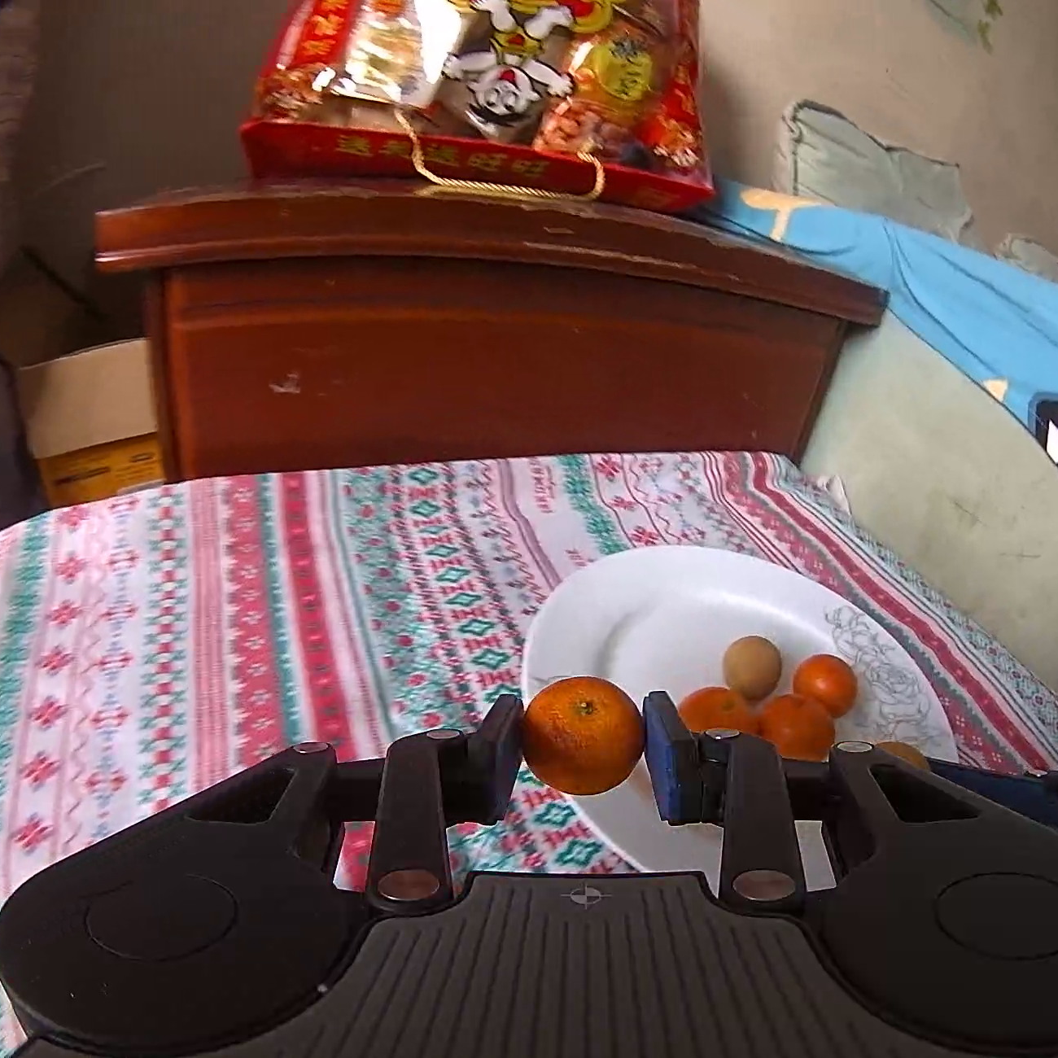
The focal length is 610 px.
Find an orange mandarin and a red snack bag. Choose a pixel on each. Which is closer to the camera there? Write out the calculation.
Orange mandarin: at (583, 733), depth ≈ 13.9 cm
Red snack bag: at (482, 90), depth ≈ 35.7 cm
Comparison: 13.9 < 35.7
Answer: orange mandarin
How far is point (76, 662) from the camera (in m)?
0.187
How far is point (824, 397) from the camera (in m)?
0.454
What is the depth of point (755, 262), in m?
0.324
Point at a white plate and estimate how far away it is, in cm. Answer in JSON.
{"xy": [636, 603], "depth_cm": 28.9}
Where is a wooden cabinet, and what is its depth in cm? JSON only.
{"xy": [490, 359], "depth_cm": 31.0}
